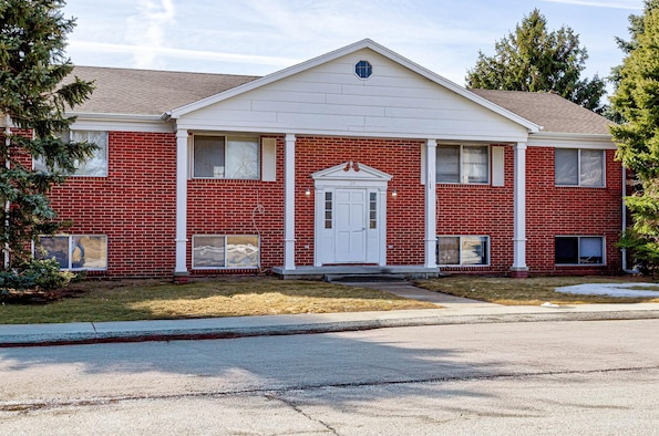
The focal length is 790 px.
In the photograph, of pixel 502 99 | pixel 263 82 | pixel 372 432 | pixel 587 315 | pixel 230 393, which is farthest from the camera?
pixel 502 99

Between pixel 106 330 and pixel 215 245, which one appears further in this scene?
pixel 215 245

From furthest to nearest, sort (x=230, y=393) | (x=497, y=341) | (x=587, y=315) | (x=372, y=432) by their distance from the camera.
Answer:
(x=587, y=315) → (x=497, y=341) → (x=230, y=393) → (x=372, y=432)

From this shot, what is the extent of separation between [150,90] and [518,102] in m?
12.5

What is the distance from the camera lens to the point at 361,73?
2134 centimetres

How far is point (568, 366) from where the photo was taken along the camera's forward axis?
9.30 m

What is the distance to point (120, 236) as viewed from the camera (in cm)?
2067

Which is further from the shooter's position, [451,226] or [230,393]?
[451,226]

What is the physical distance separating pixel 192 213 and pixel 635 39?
29742mm

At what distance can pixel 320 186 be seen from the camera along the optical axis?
22.0 metres

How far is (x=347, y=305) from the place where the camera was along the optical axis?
15.0 meters

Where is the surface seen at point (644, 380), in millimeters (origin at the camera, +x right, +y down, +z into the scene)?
(3411, 1760, 8510)

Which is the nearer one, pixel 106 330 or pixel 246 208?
pixel 106 330

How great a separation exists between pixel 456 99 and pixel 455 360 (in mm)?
13427

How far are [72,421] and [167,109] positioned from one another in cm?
1541

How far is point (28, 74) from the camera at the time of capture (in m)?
15.1

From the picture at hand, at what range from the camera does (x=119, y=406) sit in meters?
7.20

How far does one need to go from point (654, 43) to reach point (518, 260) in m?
7.17

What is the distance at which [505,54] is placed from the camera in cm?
4809

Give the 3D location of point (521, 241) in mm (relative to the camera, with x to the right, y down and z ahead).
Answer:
(5540, 688, 22722)

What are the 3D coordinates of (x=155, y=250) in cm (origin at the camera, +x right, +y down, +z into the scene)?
(-462, 87, 2096)

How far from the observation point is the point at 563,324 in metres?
13.7

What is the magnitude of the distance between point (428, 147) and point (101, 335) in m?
12.5
